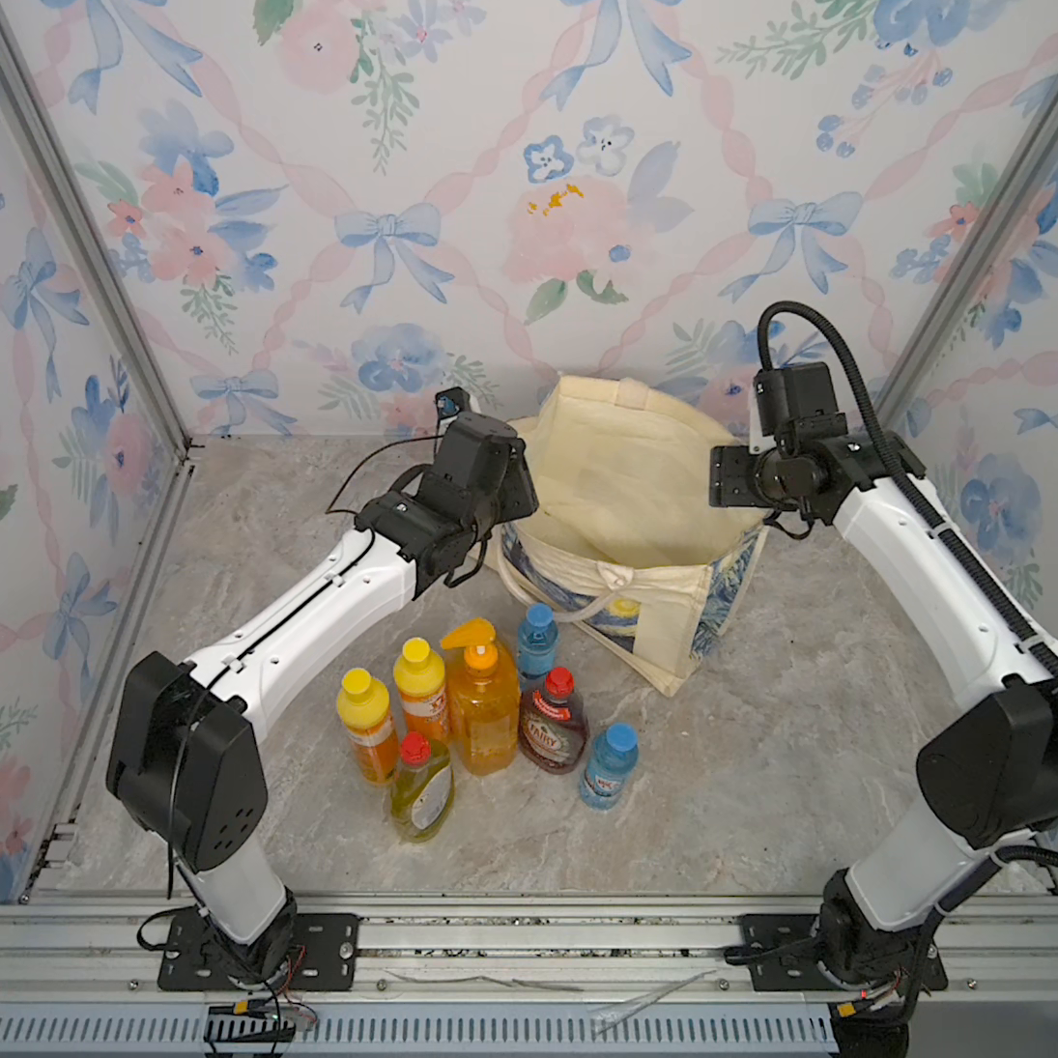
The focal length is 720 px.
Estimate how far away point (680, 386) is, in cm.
118.0
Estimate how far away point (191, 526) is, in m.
1.128
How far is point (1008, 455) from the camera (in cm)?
94.6
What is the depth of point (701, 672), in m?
0.971
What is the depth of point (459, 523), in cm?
62.8
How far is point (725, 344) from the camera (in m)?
1.131
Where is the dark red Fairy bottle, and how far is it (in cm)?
(554, 730), 80.3 cm
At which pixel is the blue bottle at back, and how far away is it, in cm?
(537, 642), 85.9 cm
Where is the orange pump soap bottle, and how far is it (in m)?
(484, 689), 0.791 m
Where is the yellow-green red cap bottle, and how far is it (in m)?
(424, 791), 0.750 m
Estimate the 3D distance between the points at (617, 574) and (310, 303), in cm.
63.7
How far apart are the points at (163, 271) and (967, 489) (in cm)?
118.8
